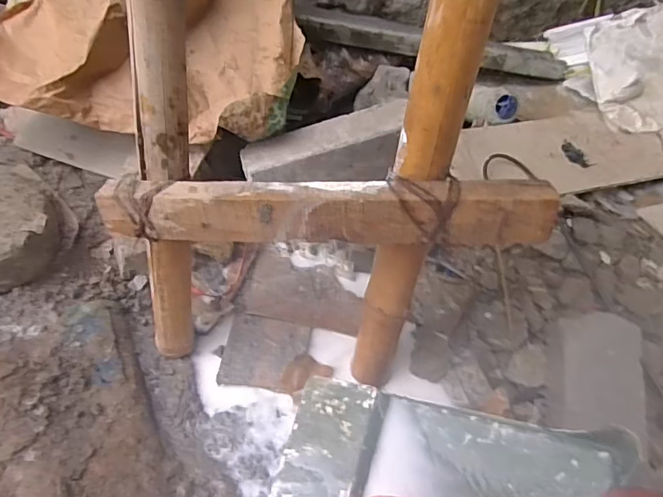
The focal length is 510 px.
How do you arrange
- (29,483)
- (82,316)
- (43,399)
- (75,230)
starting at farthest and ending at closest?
(75,230) → (82,316) → (43,399) → (29,483)

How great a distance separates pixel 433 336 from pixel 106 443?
477 millimetres

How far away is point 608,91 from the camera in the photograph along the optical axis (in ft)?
3.291

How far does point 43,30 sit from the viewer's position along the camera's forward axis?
805mm

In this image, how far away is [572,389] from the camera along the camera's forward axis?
635mm

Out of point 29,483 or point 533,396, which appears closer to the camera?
point 29,483

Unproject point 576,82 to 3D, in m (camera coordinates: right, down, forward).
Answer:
(0.507, -0.347, 1.121)

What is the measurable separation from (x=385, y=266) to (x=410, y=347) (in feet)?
0.693

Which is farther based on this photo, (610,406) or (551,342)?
(551,342)

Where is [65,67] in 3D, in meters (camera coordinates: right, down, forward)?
(-0.401, -0.271, 0.743)

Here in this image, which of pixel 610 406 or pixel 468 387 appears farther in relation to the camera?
pixel 468 387

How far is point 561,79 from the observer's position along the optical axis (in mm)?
1142

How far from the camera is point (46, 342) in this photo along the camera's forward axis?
2.324 ft

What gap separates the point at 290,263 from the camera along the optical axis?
85.9cm

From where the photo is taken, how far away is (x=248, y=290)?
81.1cm

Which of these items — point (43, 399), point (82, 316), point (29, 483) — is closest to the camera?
point (29, 483)

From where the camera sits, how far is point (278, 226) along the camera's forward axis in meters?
0.532

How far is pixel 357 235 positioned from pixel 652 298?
0.523 metres

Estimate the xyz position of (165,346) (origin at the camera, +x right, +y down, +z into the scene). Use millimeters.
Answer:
(-238, 141, 712)

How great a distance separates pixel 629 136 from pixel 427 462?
0.751 m

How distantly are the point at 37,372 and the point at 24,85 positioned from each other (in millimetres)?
435

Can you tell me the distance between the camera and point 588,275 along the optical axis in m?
0.804

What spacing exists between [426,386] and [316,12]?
814 millimetres
